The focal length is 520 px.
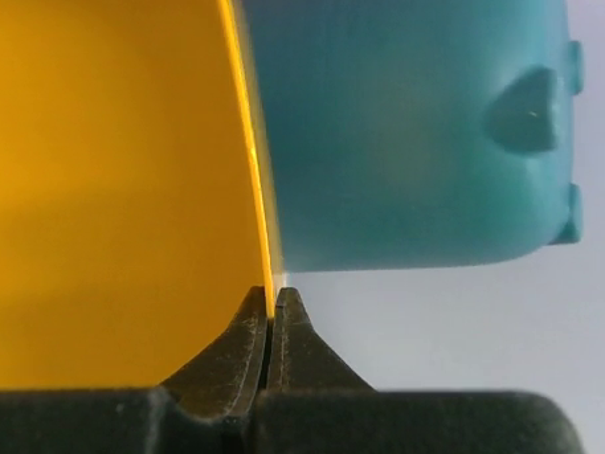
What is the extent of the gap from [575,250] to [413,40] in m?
0.29

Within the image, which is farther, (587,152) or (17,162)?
(587,152)

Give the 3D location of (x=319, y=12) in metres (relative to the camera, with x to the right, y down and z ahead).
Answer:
(0.009, -0.114, 0.275)

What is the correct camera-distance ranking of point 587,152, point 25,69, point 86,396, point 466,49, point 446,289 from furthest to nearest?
1. point 446,289
2. point 587,152
3. point 466,49
4. point 25,69
5. point 86,396

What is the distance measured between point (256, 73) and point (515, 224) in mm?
161

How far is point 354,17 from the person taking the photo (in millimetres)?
264

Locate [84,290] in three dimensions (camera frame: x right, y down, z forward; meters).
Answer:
(-0.086, 0.025, 0.204)

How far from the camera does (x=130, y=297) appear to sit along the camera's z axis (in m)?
0.20

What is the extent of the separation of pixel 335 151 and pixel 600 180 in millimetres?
283

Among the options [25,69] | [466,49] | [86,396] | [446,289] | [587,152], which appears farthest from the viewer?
[446,289]

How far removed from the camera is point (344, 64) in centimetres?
26.5

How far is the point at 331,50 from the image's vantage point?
0.27 meters

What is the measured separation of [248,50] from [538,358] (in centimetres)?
37.1

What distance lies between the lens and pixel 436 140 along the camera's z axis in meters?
0.25

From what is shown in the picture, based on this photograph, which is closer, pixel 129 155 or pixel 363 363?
pixel 129 155

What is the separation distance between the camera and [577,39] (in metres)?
0.44

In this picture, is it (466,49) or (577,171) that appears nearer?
(466,49)

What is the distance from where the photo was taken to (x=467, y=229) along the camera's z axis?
272mm

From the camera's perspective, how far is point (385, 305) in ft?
1.76

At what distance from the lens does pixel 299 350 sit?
9.5 cm

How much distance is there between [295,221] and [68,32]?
0.534 feet

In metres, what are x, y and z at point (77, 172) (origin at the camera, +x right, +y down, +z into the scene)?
(-0.088, -0.021, 0.202)

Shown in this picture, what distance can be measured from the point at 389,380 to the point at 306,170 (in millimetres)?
328
